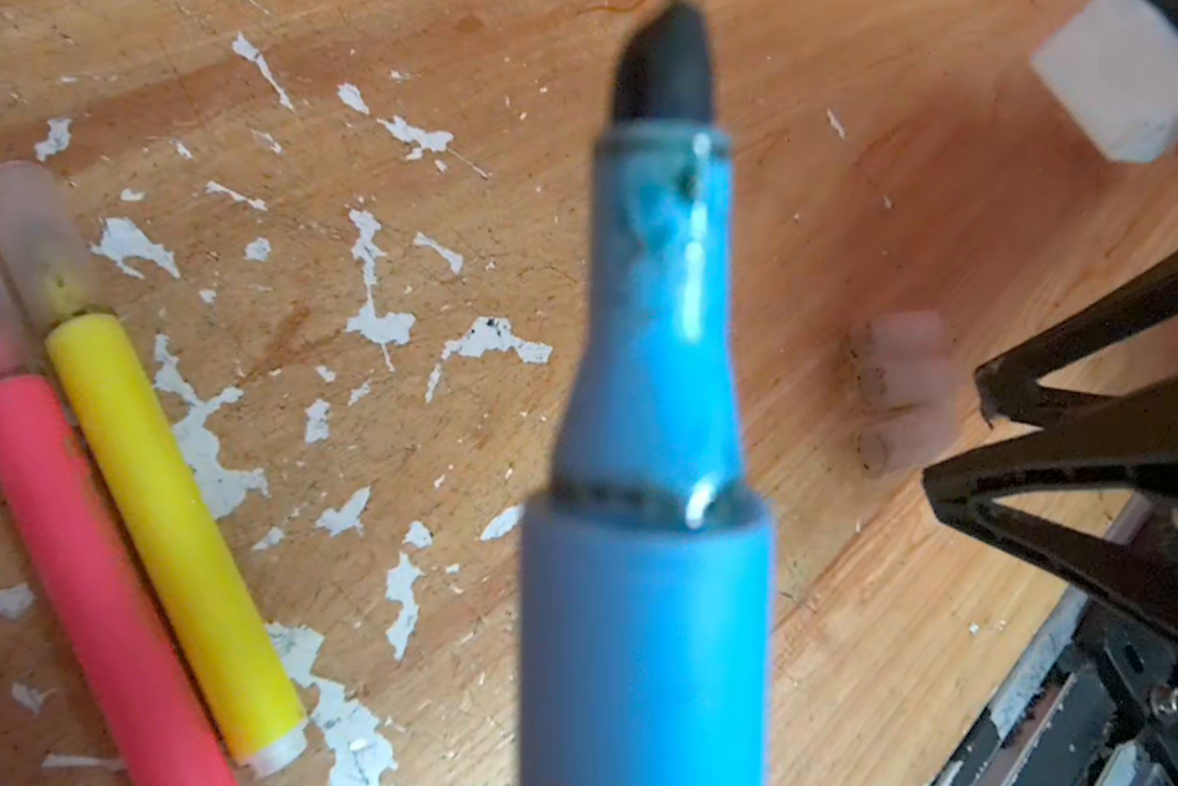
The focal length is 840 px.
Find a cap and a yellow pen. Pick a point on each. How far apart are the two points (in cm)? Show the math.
Cap: at (46, 256), depth: about 17.9 cm
Yellow pen: at (195, 578), depth: about 17.5 cm
Difference across the image: about 7.2 cm
Depth difference = 17.9 - 17.5 = 0.4 cm
Straight-line distance = sqrt(difference across the image^2 + depth difference^2) = sqrt(7.2^2 + 0.4^2) = 7.2 cm
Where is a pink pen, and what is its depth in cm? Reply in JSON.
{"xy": [55, 499], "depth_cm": 16.8}
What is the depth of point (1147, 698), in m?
0.300
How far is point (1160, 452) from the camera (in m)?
0.162
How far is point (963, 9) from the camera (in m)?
0.374
